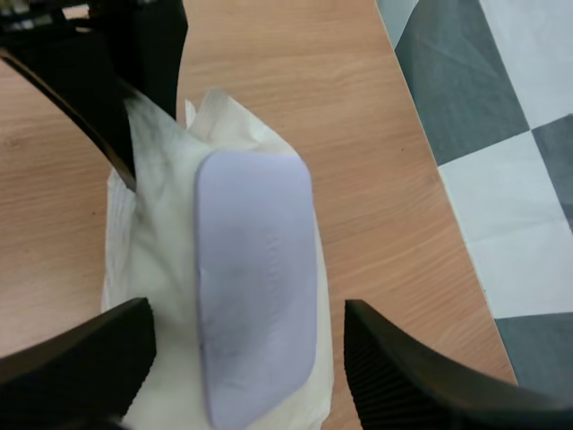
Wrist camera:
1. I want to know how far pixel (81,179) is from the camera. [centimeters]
21.4
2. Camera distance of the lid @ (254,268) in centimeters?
13.7
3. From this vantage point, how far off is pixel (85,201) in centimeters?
21.3
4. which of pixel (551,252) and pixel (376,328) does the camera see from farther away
pixel (551,252)
